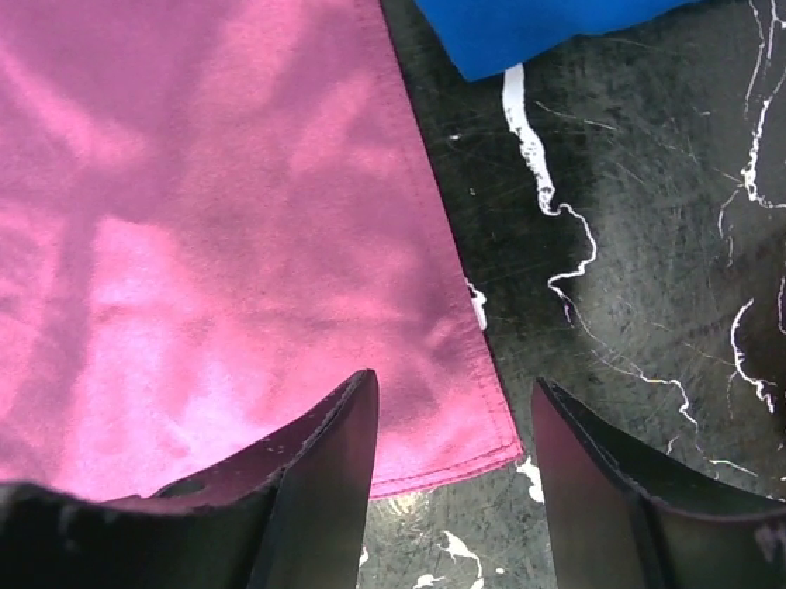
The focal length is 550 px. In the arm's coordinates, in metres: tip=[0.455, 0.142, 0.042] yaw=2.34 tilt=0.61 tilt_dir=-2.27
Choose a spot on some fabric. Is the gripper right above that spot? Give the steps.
Fabric: pixel (227, 241)
Going straight down, the gripper lands at: (456, 356)
Gap right in the picture ≈ -0.071 m
Gap up in the picture ≈ 0.037 m
Picture right, in the arm's axes = (cos(yaw), sin(yaw)) = (cos(2.34), sin(2.34)) = (-0.696, 0.718)
Picture up, in the arm's axes = (-sin(yaw), cos(yaw)) = (-0.718, -0.696)
Move = gap right × picture right + gap up × picture up = -0.071 × (-0.696, 0.718) + 0.037 × (-0.718, -0.696) = (0.023, -0.077) m
Goal = tip + move = (0.455, 0.142) + (0.023, -0.077) = (0.478, 0.065) m
Length of the move = √(0.023² + (-0.077)²) = 0.080 m
Lined up (within 0.02 m)? 0.080 ≥ 0.02, so no
